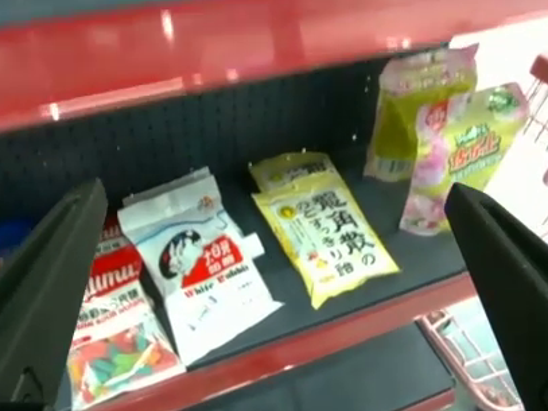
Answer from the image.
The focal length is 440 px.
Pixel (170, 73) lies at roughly 20.4 centimetres from the camera.
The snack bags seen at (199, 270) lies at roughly 54.0 centimetres from the camera.
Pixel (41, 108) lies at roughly 18.8 centimetres from the camera.
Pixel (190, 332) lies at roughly 50.6 centimetres from the camera.
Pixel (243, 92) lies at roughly 61.0 centimetres from the camera.
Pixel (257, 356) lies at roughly 51.9 centimetres from the camera.
